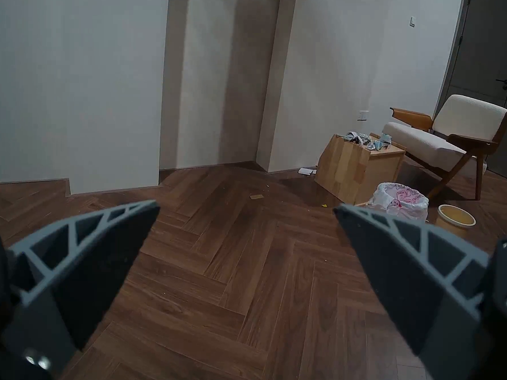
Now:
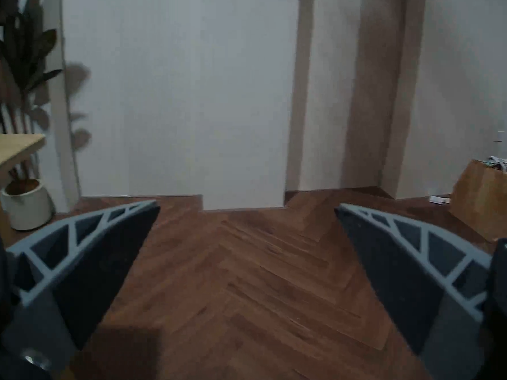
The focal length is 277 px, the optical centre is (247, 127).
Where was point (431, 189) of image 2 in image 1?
[300, 162]
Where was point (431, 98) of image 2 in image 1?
[300, 79]
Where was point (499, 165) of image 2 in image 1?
[357, 139]
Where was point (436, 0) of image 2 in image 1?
out of view
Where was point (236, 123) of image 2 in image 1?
[102, 100]
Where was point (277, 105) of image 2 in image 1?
[148, 81]
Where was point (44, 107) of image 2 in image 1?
out of view
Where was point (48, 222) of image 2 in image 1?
out of view
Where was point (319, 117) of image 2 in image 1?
[196, 94]
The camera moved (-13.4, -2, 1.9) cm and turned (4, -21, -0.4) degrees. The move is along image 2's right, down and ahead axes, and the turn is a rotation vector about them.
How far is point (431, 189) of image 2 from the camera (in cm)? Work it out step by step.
Same point in image 1: (300, 162)
Lens distortion: too large to triangulate
Estimated depth: about 185.2 cm
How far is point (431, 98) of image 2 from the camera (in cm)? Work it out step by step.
Same point in image 1: (300, 79)
Lens distortion: too large to triangulate
Estimated depth: about 166.9 cm
